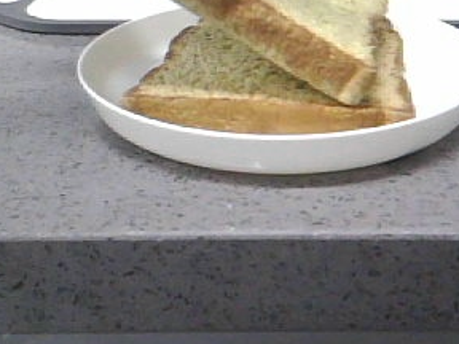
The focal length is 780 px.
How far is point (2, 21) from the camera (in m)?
0.47
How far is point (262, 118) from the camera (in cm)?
30.5
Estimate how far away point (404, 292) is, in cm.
26.7
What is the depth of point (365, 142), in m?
0.28
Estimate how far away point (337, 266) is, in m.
0.26
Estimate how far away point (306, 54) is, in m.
0.29
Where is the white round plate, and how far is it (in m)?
(447, 70), 0.379 m
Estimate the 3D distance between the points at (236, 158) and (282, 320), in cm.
5.9
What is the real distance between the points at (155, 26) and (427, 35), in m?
0.14
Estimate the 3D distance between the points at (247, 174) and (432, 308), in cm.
8.1
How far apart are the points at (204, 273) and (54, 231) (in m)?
0.05
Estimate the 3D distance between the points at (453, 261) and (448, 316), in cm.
2.2
